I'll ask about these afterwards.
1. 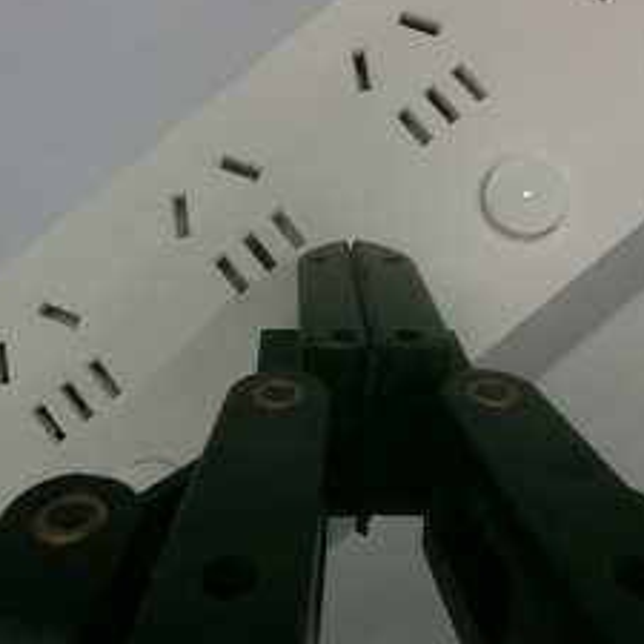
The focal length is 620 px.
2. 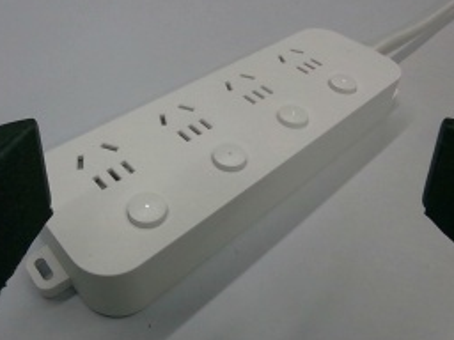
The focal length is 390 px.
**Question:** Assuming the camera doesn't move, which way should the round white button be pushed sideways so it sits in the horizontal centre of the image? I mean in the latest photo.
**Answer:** right

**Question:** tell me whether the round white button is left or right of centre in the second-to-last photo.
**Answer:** right

